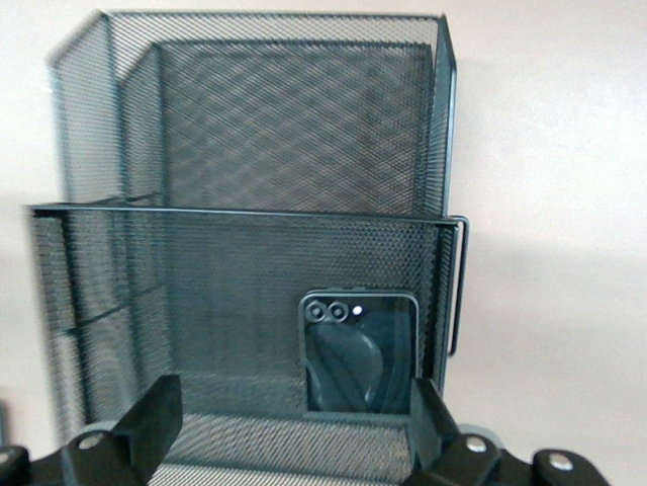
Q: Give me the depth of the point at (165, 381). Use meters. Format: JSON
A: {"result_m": 0.141}
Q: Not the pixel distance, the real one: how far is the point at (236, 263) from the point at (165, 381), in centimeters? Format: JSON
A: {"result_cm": 24.2}
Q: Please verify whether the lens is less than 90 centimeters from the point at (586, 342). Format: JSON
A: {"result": true}
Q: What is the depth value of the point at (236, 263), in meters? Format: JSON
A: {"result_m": 0.379}
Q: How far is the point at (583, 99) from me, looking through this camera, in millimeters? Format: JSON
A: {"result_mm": 336}
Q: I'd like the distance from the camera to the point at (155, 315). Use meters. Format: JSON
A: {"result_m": 0.376}
